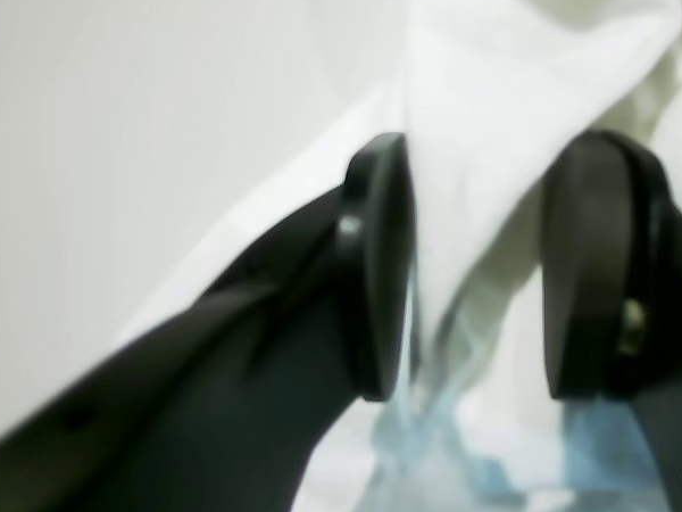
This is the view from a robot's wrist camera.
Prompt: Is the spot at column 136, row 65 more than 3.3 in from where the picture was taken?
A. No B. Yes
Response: B

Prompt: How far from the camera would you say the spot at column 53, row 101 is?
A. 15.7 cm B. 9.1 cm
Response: A

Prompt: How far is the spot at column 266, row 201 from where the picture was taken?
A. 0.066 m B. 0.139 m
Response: B

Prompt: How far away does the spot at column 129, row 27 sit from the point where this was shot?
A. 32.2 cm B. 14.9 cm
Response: B

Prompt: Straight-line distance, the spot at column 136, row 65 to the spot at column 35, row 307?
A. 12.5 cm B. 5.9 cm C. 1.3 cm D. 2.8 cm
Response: B

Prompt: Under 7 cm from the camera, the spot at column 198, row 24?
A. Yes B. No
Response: B

